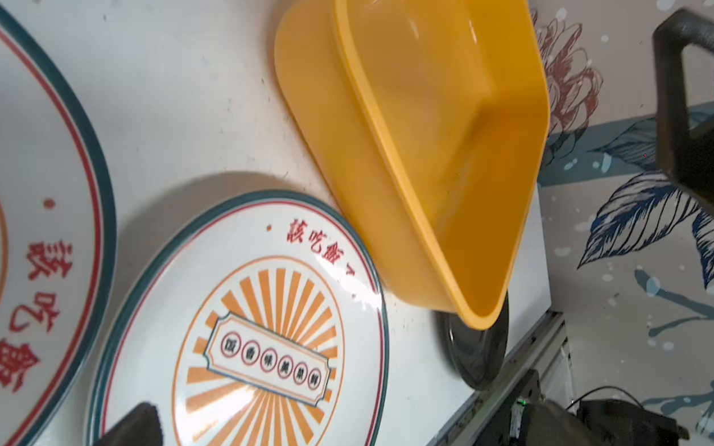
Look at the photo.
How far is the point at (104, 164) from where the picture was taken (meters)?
0.142 meters.

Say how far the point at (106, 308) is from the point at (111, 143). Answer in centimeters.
6.5 centimeters.

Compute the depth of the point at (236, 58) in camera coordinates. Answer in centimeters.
21.0 centimeters.

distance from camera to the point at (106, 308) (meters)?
0.141 meters.

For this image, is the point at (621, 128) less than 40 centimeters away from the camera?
Nope.

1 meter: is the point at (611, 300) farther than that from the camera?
Nope.

